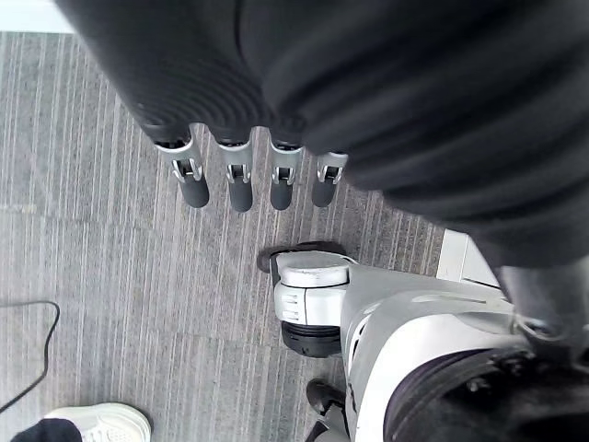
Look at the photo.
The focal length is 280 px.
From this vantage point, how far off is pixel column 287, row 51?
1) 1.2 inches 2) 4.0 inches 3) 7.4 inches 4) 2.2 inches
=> 4
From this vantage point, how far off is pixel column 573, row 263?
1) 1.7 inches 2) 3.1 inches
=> 2
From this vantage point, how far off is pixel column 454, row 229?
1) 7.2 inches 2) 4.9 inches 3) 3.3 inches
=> 3
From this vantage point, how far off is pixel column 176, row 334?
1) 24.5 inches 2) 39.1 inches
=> 1
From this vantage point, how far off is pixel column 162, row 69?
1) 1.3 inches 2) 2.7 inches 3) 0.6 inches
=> 2
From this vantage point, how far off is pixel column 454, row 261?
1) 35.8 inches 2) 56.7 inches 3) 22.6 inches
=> 3
